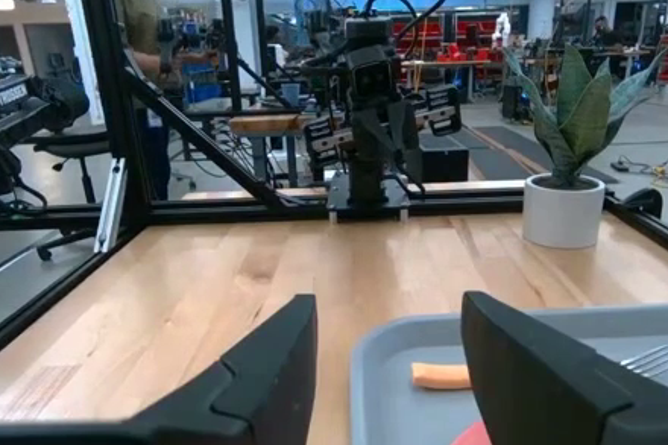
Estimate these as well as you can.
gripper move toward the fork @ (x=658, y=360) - 25.0 cm to the right, 19.0 cm down, 25.5 cm forward
